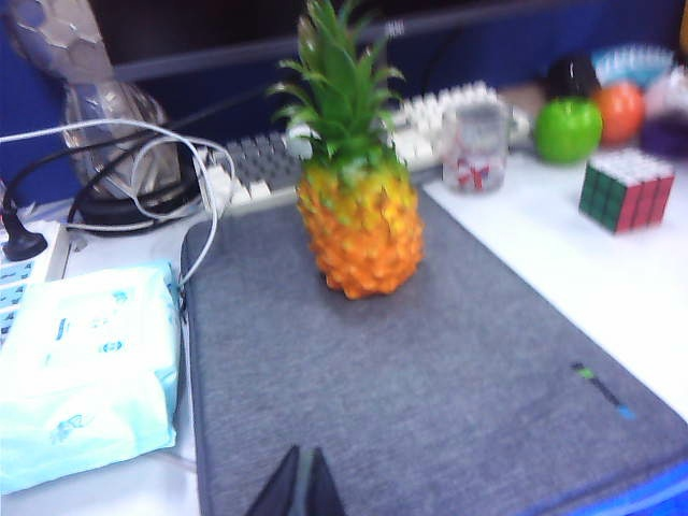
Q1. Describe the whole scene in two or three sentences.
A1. A cluttered white desk holds a dark grey mat with a pineapple standing on it, in front of a keyboard and a monitor. A soft white and pale blue pack and tangled cables lie on the left, while a clear cup, a puzzle cube and some round fruit-like objects are on the right. The picture is somewhat blurry, and a dark gripper tip shows at the bottom edge.

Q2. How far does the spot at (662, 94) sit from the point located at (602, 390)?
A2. approx. 48.0 centimeters

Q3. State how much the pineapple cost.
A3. Can't tell from the photo.

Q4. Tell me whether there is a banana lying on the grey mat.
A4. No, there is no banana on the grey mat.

